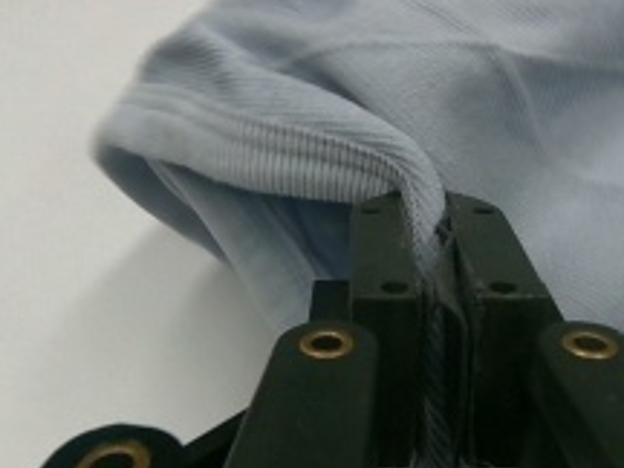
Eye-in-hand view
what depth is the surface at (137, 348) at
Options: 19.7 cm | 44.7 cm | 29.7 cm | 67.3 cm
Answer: 19.7 cm
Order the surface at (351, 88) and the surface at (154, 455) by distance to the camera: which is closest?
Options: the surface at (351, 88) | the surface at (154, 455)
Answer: the surface at (154, 455)
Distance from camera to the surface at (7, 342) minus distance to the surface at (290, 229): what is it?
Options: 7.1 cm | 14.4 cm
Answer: 7.1 cm
